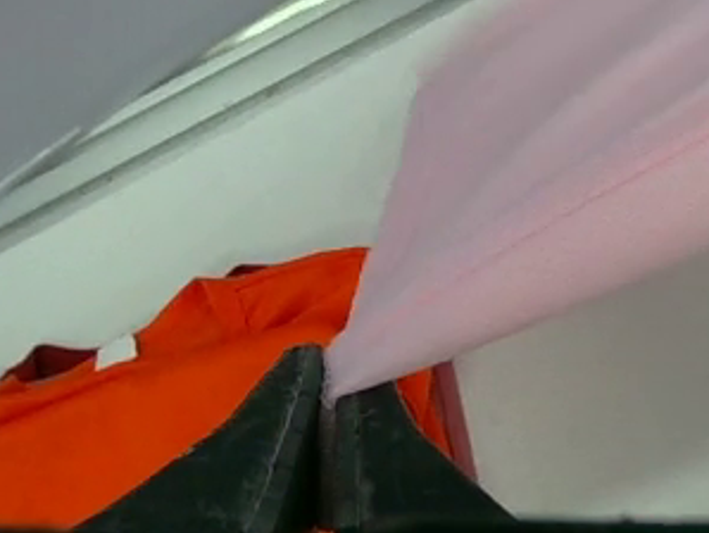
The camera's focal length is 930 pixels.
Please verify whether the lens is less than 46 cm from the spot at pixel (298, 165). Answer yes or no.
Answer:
no
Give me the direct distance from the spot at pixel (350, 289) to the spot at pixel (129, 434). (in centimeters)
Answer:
13.2 cm
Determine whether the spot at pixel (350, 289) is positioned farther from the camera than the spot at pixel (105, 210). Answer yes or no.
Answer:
no
